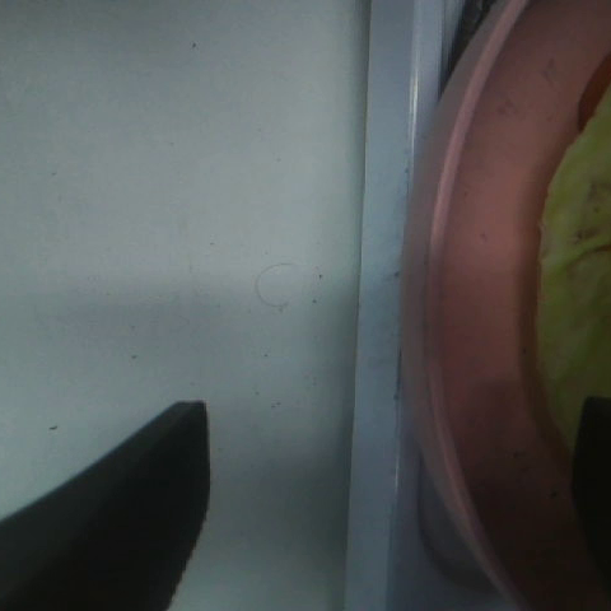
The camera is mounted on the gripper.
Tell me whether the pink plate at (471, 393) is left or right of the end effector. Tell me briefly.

Right.

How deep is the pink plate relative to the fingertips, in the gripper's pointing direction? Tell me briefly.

The pink plate: 3.7cm.

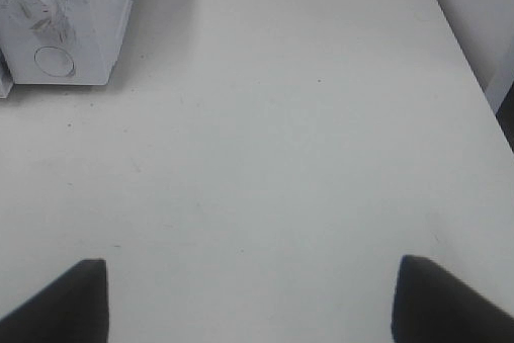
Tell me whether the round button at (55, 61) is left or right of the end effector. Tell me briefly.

Left.

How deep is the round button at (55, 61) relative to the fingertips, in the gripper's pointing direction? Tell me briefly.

The round button at (55, 61): 39.5cm.

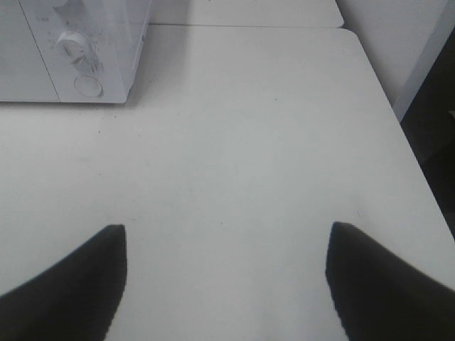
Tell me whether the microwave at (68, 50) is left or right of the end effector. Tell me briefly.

Left.

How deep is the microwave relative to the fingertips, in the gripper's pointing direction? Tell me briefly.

The microwave: 34.4cm.

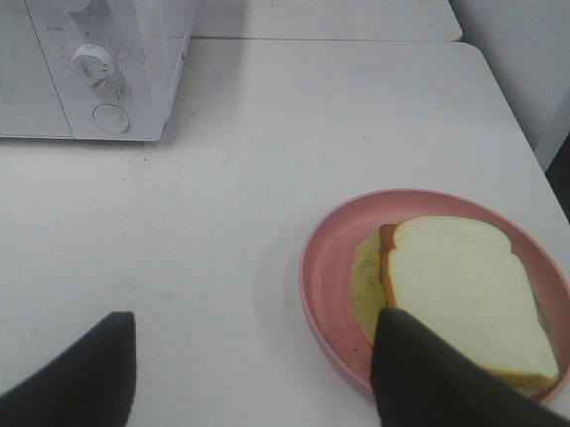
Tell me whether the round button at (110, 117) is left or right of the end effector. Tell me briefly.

Left.

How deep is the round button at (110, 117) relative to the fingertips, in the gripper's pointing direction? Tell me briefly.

The round button at (110, 117): 40.5cm.

